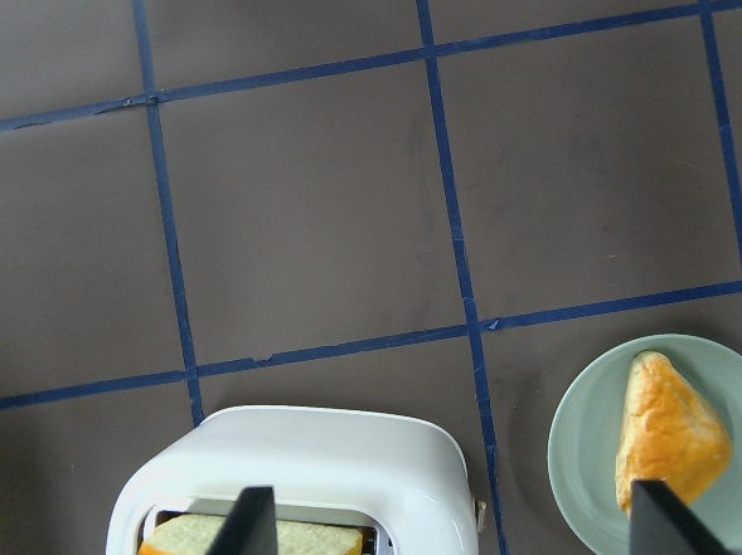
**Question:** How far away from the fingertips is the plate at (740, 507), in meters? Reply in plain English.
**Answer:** The plate at (740, 507) sits 0.446 meters from the gripper's fingertips.

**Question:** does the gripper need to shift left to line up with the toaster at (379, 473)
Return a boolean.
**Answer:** true

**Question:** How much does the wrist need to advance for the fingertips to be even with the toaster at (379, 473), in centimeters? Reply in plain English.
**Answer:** Projected onto the approach axis, the distance from the fingertips to the toaster at (379, 473) comes to 18.6 centimeters.

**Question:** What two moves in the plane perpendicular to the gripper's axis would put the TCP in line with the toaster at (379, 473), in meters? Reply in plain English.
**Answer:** The in-plane displacement from the gripper axis to the toaster at (379, 473) amounts to 0.028 meters to the left and 0.073 meters down.

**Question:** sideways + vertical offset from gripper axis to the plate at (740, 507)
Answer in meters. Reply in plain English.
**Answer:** In the tool frame, pointing the fingers straight at the plate at (740, 507) calls for a shift of 0.270 meters to the right and 0.161 meters down.

